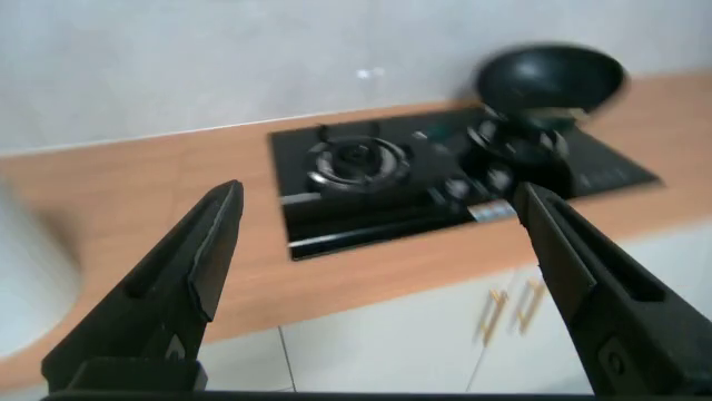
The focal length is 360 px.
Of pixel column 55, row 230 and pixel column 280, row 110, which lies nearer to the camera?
Pixel column 55, row 230 is in front.
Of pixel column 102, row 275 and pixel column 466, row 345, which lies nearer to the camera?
Pixel column 102, row 275 is in front.
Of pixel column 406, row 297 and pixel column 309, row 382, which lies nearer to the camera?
Pixel column 406, row 297 is in front.
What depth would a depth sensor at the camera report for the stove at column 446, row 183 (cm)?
Around 67.4 centimetres.
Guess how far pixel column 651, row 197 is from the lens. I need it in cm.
I'd say 63.6 centimetres.
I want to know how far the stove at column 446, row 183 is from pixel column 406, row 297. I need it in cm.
The distance is about 23.7 centimetres.
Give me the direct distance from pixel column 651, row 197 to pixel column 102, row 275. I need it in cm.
Just about 89.7 centimetres.
